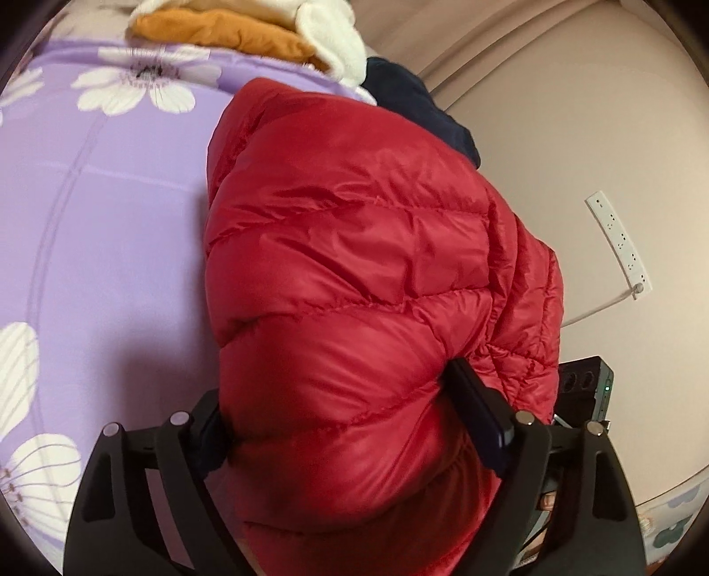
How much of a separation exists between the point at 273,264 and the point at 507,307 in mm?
107

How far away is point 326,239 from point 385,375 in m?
0.04

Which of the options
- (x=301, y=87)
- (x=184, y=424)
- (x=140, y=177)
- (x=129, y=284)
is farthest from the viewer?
(x=301, y=87)

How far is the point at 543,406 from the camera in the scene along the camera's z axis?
113 mm

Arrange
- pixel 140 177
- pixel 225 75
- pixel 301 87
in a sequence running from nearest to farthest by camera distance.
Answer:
1. pixel 140 177
2. pixel 225 75
3. pixel 301 87

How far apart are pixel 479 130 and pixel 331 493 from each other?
1548mm

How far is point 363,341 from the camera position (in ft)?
0.26

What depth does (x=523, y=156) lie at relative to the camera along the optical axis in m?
0.97

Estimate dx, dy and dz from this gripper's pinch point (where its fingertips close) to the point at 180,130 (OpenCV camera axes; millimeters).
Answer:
(-190, -210, 86)

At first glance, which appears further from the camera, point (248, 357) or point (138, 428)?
point (138, 428)

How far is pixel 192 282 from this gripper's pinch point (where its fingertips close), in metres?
0.13

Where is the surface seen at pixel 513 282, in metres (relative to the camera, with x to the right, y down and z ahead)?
(0.080, -0.004, 0.121)

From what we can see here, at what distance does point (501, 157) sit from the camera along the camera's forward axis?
1.06 m

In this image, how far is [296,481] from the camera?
0.216 feet

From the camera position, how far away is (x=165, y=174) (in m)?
0.19

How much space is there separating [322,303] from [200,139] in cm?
27.6

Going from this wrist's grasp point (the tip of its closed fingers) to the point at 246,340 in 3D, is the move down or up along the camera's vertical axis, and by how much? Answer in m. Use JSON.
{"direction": "up", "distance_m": 0.020}

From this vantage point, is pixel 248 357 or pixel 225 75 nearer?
pixel 248 357

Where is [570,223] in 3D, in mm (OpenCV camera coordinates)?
(863, -271, 818)

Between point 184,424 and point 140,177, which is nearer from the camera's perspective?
point 184,424

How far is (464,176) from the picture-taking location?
0.353 ft

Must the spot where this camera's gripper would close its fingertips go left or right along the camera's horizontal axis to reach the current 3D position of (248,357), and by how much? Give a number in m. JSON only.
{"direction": "left", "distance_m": 0.032}

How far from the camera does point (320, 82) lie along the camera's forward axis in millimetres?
340

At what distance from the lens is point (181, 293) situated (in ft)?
0.54

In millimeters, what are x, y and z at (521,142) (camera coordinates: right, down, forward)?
(780, -694, 972)

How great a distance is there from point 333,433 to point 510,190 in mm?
1287
